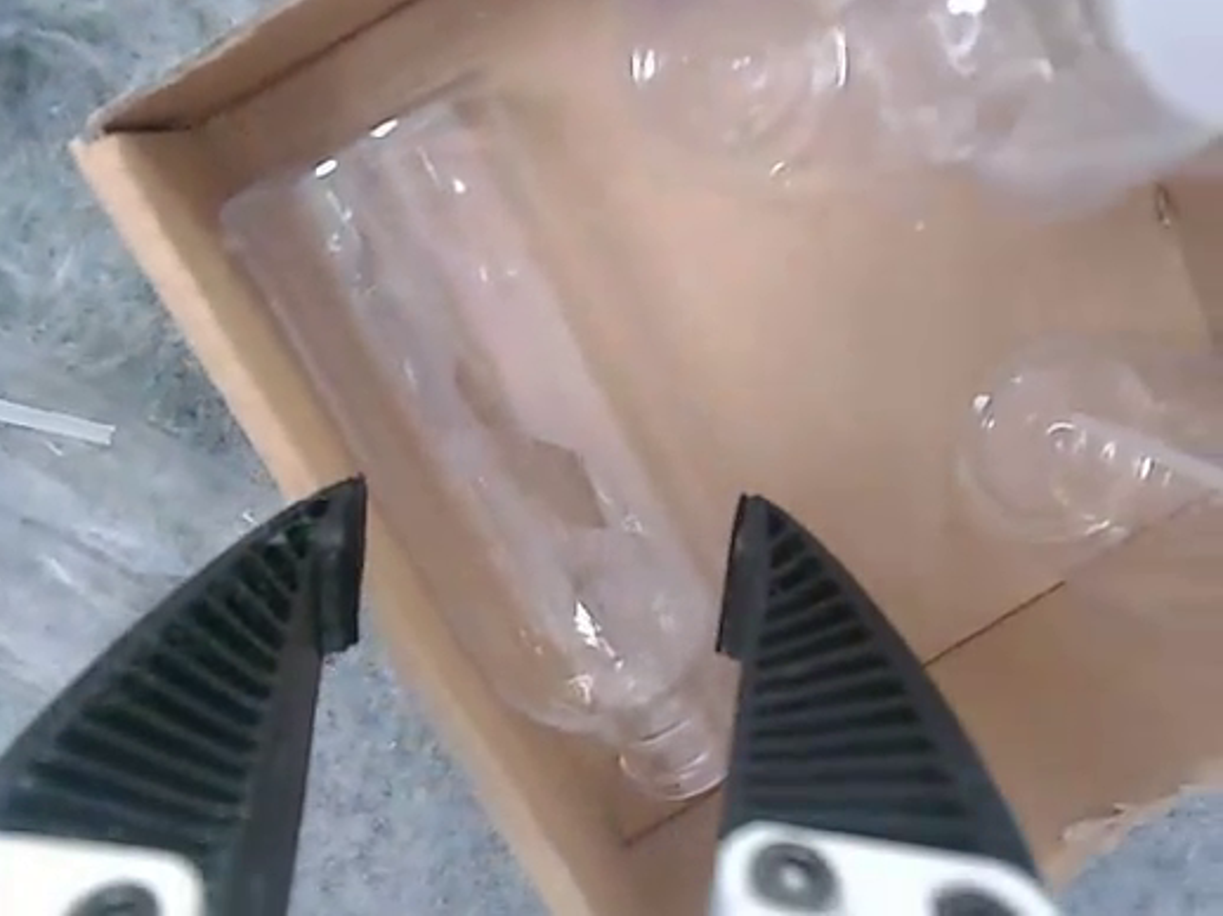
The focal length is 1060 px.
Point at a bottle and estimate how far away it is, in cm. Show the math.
Location: (397, 272)
Edge pixels: (351, 147), (671, 797)
Span in the image = sqrt((671 - 351)^2 + (797 - 147)^2) = 724 px
Real span: about 13.5 cm
Depth = focal length * real span / span in the image = 1060 * 13.5 / 724 = 19.8 cm
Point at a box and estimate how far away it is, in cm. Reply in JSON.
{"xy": [1089, 714], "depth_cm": 18.0}
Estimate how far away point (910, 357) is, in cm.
20.0
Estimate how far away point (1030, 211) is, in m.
0.201
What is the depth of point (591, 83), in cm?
18.7
